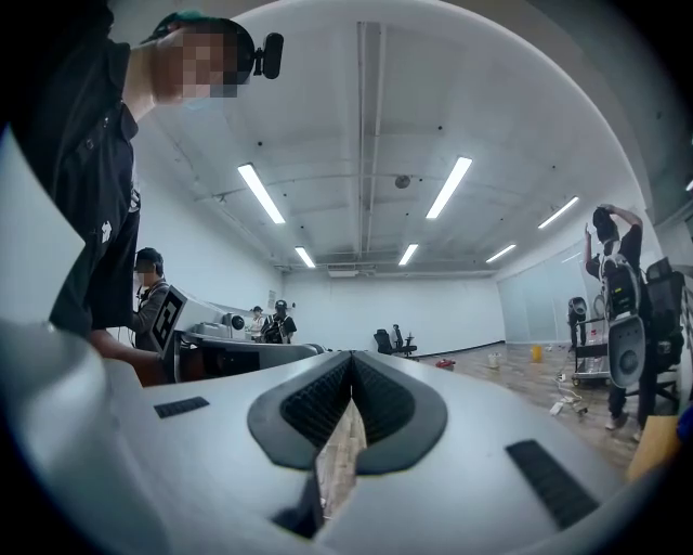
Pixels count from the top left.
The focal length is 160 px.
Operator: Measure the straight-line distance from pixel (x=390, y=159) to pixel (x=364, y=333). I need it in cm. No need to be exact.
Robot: roughly 469 centimetres
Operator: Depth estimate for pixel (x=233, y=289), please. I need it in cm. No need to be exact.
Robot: Depth: 333 centimetres.
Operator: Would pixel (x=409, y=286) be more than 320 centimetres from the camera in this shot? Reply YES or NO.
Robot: YES
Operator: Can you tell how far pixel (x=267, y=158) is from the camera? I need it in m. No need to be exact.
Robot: The depth is 2.03 metres.
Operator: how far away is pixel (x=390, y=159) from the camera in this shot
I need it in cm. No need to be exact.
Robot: 235 centimetres or so.
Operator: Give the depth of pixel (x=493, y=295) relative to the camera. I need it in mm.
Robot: It's 5043 millimetres away.
